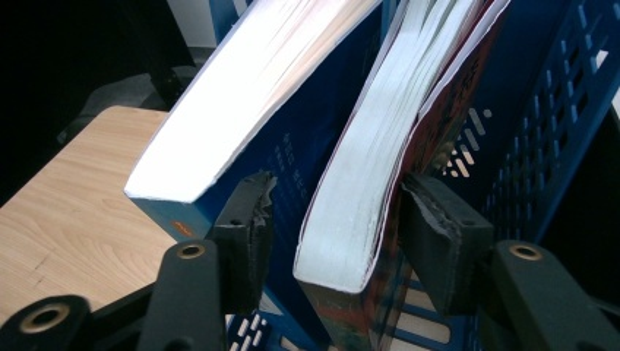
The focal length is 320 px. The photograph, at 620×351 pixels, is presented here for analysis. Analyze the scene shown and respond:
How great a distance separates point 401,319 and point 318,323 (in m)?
0.094

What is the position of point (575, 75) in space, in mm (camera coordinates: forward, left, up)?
(145, -122, 46)

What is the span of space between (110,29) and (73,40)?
0.503 ft

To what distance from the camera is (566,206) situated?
14.6 cm

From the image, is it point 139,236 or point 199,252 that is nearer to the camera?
point 199,252

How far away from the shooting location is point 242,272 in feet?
0.237

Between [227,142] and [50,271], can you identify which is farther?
[50,271]

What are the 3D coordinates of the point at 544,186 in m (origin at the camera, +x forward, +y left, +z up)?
(0.155, -0.116, -0.006)

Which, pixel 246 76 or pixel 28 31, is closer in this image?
pixel 246 76

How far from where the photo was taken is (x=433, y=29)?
12.4 cm

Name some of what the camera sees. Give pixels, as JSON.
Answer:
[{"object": "red-covered book", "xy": [366, 176]}]

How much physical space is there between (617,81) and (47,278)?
1.713ft

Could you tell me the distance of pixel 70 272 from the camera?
377mm

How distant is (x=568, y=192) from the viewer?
0.476 feet

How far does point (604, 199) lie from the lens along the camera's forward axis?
0.397 ft

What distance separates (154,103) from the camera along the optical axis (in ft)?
5.274

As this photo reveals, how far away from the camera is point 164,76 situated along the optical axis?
4.937 feet

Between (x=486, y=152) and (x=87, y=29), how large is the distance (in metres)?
1.686
